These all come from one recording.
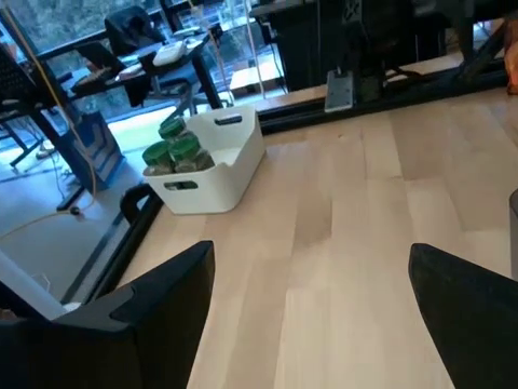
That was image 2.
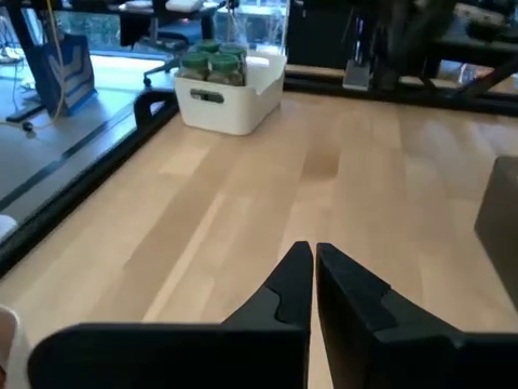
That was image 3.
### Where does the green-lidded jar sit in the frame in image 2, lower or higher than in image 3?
lower

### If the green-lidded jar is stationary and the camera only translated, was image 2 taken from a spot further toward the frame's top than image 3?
yes

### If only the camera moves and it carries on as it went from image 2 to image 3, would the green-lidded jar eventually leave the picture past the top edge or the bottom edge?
the top edge

